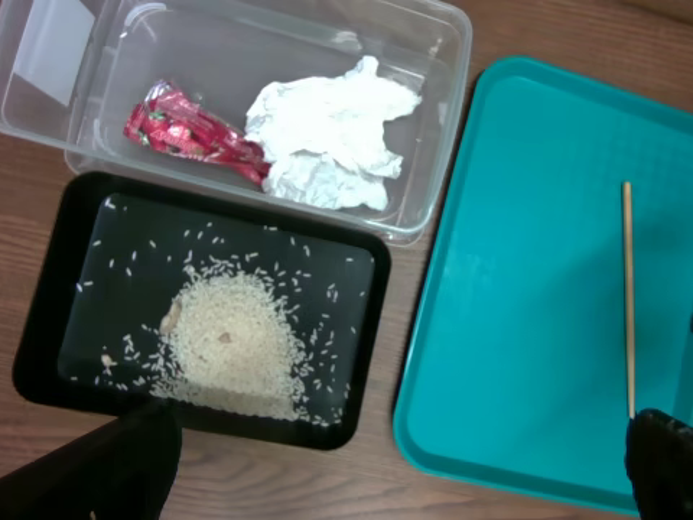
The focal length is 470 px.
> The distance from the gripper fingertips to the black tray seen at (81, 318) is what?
412 millimetres.
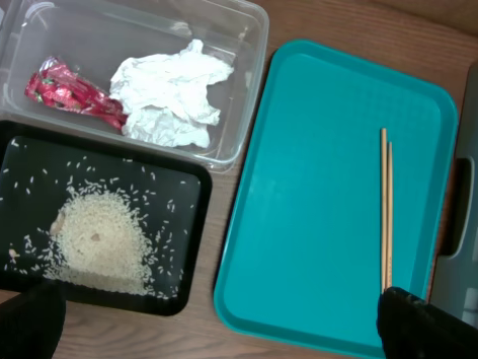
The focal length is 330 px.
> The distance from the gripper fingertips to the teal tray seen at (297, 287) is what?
394 millimetres.
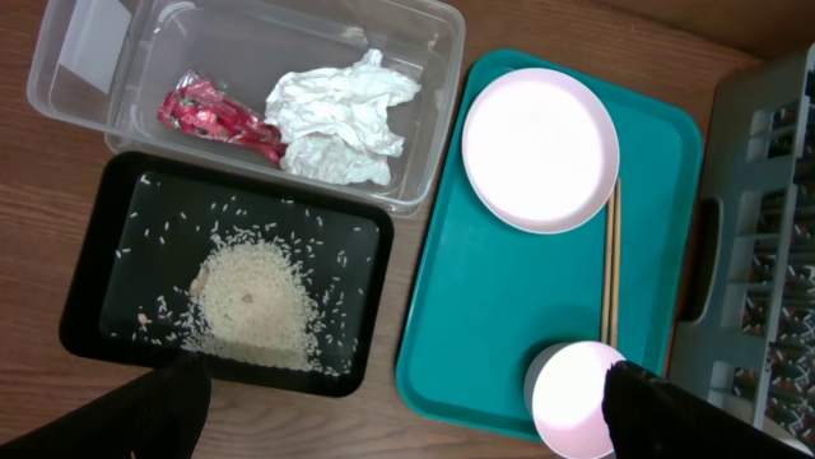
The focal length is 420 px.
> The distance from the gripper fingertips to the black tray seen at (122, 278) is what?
411 millimetres.
